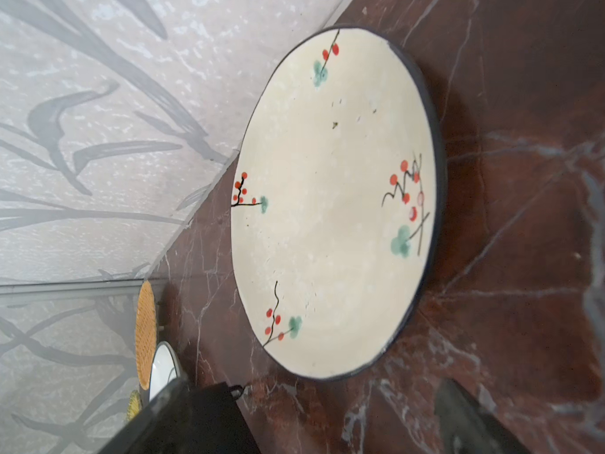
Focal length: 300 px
From the viewpoint of this photo, the cream berry plate at [336, 201] is 0.184 meters away.
The nearer to the camera, of point [287, 320] and point [570, 434], is point [570, 434].
A string stretched from point [287, 320] to the cream berry plate at [336, 201] would measure 0.088 meters.
From the lens, point [388, 11] is about 0.166 meters away.
The scene depth at point [183, 165] is 0.394 meters.
